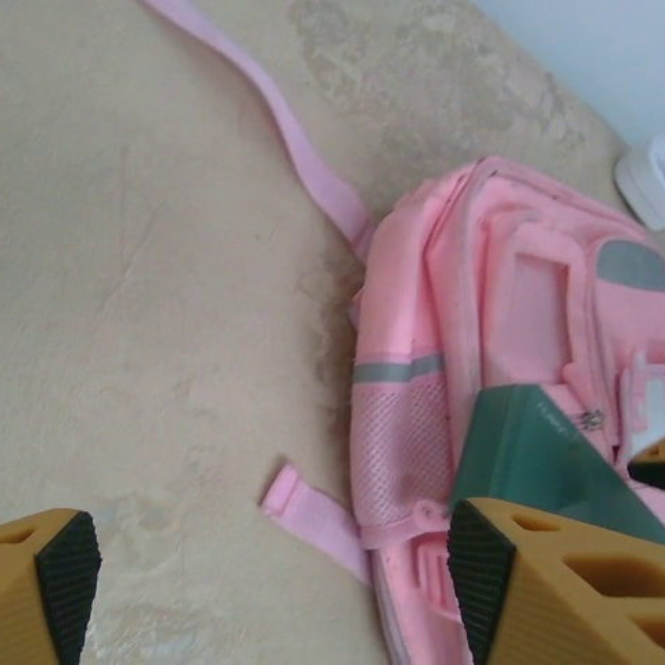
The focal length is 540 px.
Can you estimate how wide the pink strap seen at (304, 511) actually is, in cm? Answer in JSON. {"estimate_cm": 2.5}
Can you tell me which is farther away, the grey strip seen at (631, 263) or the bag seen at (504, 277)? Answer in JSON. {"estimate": "grey strip"}
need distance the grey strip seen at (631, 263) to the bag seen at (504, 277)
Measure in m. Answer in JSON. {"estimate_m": 0.173}
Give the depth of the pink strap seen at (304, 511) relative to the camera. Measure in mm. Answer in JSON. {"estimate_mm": 269}
